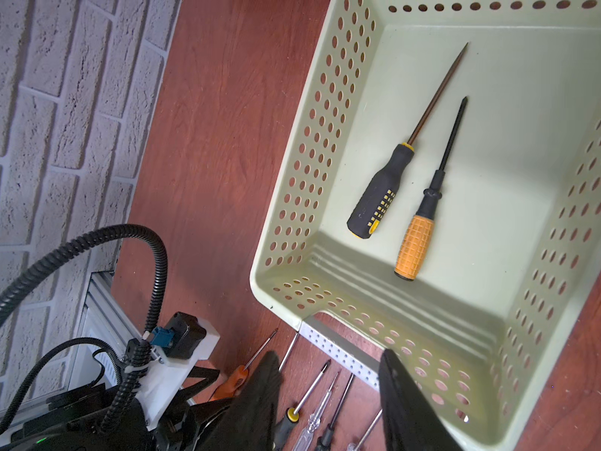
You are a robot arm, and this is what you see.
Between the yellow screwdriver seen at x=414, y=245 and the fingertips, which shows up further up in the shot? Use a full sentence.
The yellow screwdriver seen at x=414, y=245 is further up in the shot.

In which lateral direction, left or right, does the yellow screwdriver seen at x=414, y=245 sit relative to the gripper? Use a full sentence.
To reach the yellow screwdriver seen at x=414, y=245, the hand has to go right.

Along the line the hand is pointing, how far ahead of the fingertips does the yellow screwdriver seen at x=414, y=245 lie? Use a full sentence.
In the pointing direction, the distance still to close between the jaws and the yellow screwdriver seen at x=414, y=245 is 13.1 centimetres.

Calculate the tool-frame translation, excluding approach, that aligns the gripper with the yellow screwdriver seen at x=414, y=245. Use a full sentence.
The in-plane displacement from the gripper axis to the yellow screwdriver seen at x=414, y=245 amounts to 7.0 centimetres right and 3.0 centimetres down.

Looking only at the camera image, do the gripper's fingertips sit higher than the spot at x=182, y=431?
Yes.

